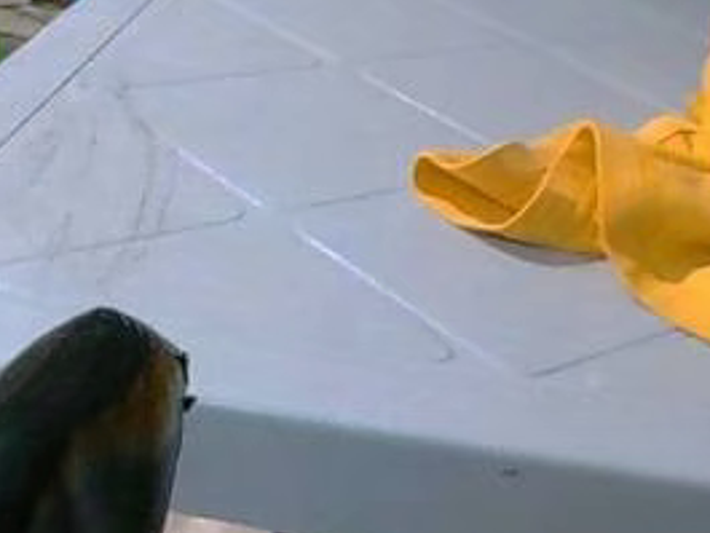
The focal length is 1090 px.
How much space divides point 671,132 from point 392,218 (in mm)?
125

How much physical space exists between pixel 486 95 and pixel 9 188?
0.666ft

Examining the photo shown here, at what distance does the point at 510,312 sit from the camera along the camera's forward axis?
0.293 m

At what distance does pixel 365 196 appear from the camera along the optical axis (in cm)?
34.2

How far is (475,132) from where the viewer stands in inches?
15.96

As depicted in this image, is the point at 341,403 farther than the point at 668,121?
No

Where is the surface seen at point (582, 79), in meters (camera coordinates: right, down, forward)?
(0.101, -0.083, 0.479)

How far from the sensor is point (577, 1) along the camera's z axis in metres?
0.601

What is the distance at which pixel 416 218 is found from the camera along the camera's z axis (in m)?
0.333

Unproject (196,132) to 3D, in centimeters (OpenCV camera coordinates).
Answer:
(-5.2, -4.4, 37.2)

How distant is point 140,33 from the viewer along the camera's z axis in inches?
17.79

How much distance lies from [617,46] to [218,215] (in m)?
0.287

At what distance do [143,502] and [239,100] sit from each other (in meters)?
0.320

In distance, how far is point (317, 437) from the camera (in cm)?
24.3

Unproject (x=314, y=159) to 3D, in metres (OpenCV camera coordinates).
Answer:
(-0.013, -0.035, 0.364)

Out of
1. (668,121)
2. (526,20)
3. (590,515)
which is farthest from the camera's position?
(526,20)

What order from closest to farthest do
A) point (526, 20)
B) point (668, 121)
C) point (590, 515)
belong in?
point (590, 515) < point (668, 121) < point (526, 20)

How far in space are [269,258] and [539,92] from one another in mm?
199

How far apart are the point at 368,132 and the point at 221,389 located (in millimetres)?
166

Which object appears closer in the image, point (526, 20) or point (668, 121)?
point (668, 121)

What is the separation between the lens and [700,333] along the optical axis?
0.938ft

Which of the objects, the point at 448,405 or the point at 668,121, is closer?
the point at 448,405

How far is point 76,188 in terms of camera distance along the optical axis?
32.4 centimetres
